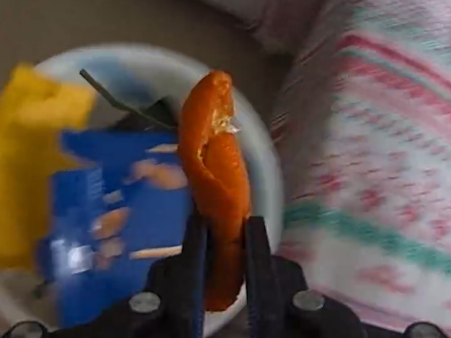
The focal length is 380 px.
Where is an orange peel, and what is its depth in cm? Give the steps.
Location: (216, 171)
Edge pixels: (191, 195), (249, 185)
Size in pixels = √((249 - 191)² + (195 - 185)²) = 59 px
Physical size ≈ 1.9 cm
Distance = focal length × physical size / size in pixels = 380 × 1.9 / 59 = 12.2 cm
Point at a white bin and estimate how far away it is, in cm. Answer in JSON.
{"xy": [272, 178], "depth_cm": 21.9}
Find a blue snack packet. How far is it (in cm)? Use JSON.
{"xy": [116, 220], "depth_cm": 18.1}
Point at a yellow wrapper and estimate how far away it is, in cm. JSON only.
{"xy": [17, 164], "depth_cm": 17.8}
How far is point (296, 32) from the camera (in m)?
0.494
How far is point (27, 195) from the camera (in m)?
0.176
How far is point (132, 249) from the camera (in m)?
0.183
